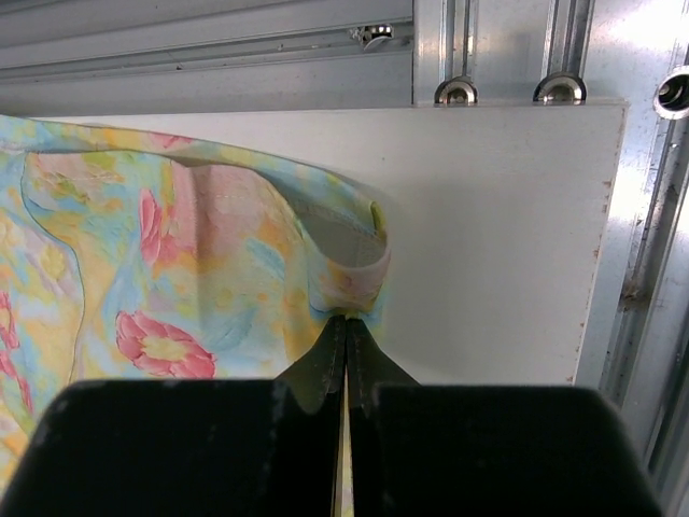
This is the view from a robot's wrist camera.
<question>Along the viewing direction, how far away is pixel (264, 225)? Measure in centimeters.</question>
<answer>The depth is 15.1 centimeters.</answer>
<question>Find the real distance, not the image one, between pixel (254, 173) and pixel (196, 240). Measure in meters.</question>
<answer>Somewhere around 0.040 meters.</answer>
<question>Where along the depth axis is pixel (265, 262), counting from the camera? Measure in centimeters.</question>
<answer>Estimated at 15.7 centimeters.</answer>
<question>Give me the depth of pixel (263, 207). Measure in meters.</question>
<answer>0.148 meters.</answer>
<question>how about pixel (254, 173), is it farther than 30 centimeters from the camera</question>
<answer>No.</answer>
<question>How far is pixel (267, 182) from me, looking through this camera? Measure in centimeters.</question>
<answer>That's 14.4 centimeters.</answer>
